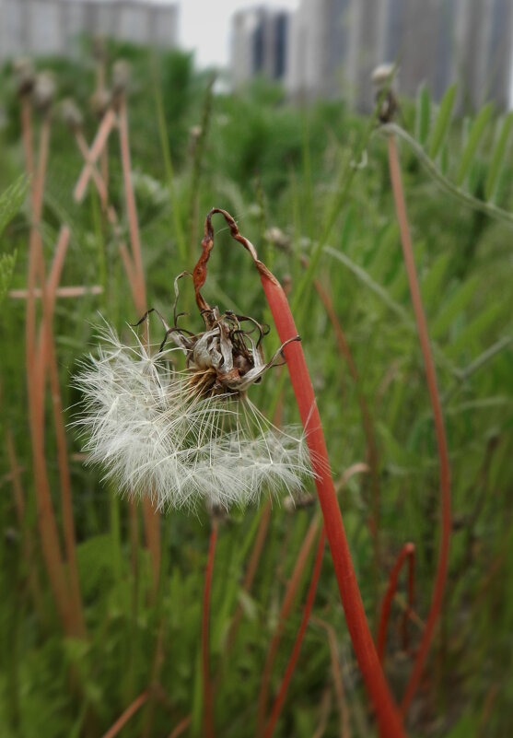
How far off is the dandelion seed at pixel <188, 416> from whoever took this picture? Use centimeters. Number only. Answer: 19.2
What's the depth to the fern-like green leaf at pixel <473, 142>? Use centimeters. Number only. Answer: 26.7
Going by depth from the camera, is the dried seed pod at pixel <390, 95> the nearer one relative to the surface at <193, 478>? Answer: no
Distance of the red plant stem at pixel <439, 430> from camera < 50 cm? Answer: yes
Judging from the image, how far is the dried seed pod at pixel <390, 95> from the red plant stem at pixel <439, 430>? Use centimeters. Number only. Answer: 8.0
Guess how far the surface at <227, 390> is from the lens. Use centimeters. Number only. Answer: 19.0
